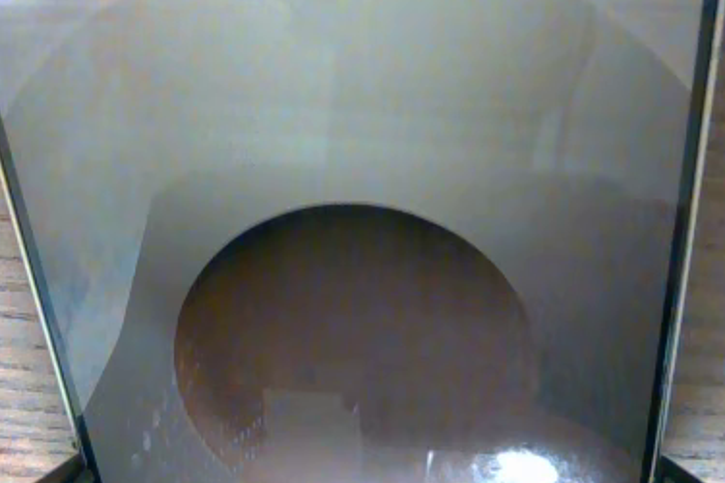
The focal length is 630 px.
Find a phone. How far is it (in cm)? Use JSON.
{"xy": [347, 124], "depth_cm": 7.1}
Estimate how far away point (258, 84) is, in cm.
7.0
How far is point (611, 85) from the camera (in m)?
0.07
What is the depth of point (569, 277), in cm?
7.8
